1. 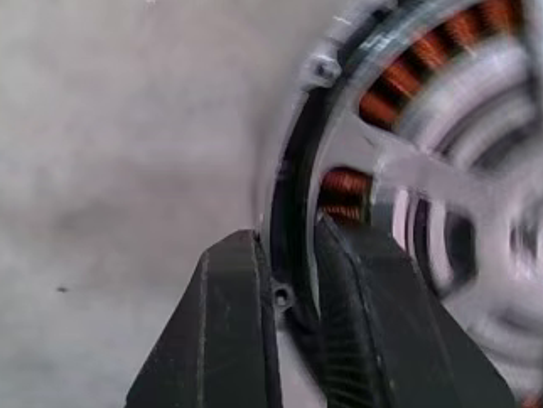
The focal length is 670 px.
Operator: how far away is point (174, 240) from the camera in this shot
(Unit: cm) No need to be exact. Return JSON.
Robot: {"estimate_cm": 11}
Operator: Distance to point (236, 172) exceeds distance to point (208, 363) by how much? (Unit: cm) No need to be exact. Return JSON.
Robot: {"estimate_cm": 5}
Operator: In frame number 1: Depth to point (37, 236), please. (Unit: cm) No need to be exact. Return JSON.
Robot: {"estimate_cm": 11}
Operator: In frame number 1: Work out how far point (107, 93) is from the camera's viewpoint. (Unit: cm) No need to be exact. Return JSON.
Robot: {"estimate_cm": 11}
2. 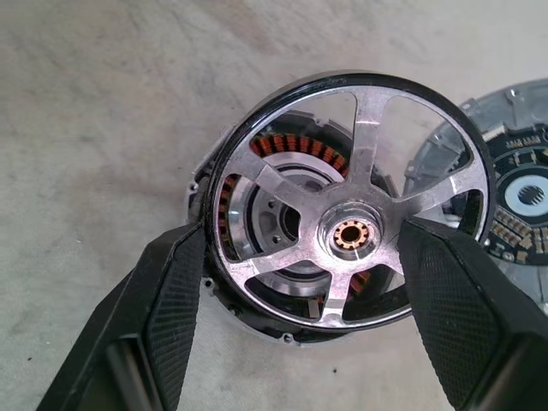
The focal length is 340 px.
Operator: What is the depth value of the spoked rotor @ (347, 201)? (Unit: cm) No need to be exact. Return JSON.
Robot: {"estimate_cm": 10}
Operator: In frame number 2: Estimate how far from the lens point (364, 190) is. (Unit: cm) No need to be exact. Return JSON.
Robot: {"estimate_cm": 10}
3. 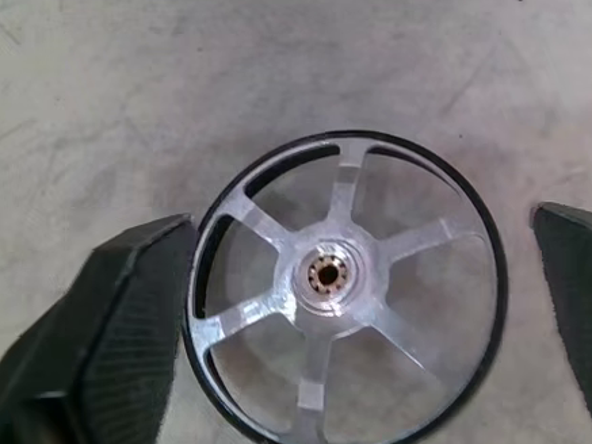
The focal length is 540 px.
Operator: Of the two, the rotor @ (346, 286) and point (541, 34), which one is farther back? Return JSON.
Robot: {"estimate": "point (541, 34)"}
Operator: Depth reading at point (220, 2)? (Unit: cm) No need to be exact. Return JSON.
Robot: {"estimate_cm": 16}
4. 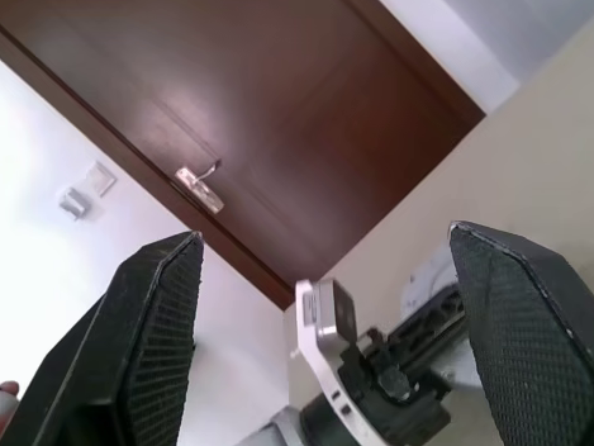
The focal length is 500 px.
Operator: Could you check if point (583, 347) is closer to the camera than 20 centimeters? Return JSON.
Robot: {"estimate": true}
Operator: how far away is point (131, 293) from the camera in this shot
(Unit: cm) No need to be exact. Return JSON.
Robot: {"estimate_cm": 7}
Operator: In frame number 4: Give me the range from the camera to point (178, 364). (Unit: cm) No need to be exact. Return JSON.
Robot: {"estimate_cm": 8}
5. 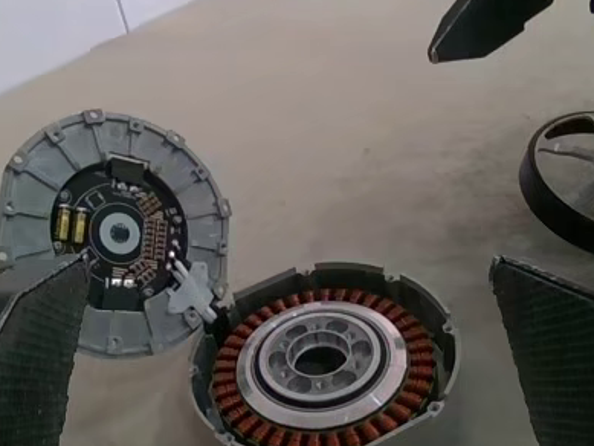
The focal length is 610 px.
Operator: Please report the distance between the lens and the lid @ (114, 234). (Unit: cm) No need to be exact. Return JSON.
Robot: {"estimate_cm": 19}
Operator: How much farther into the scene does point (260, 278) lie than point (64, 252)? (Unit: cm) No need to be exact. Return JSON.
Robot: {"estimate_cm": 7}
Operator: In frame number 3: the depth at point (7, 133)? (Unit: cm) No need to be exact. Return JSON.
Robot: {"estimate_cm": 15}
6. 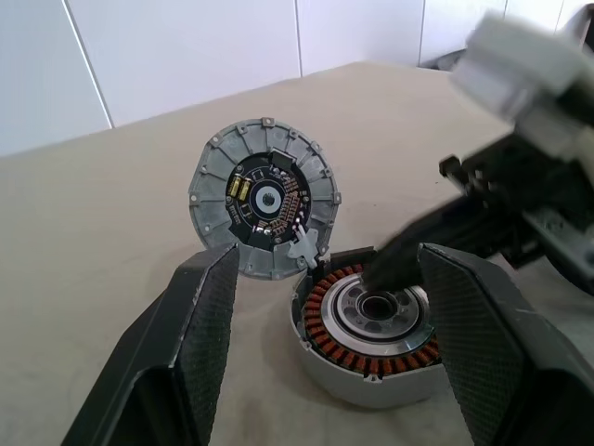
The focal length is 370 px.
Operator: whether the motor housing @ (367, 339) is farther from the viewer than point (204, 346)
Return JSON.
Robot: {"estimate": true}
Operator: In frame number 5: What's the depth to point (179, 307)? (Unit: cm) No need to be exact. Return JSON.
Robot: {"estimate_cm": 19}
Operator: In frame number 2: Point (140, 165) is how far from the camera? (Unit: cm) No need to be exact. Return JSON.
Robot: {"estimate_cm": 14}
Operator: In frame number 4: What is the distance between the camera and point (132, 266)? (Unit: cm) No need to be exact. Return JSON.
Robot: {"estimate_cm": 8}
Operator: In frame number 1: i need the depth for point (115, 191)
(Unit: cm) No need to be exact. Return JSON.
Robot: {"estimate_cm": 11}
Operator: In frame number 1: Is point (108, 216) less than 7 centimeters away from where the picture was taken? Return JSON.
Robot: {"estimate": false}
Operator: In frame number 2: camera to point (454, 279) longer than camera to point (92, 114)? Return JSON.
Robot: {"estimate": false}
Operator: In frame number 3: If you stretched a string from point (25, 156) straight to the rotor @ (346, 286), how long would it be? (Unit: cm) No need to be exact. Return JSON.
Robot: {"estimate_cm": 10}
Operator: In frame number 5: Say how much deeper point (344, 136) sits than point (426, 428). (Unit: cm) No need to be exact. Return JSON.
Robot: {"estimate_cm": 19}
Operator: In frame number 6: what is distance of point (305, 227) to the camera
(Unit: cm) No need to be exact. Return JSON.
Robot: {"estimate_cm": 19}
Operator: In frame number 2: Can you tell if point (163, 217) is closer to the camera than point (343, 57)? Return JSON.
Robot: {"estimate": true}
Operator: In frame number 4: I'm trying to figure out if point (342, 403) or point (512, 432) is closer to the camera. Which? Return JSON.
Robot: {"estimate": "point (512, 432)"}
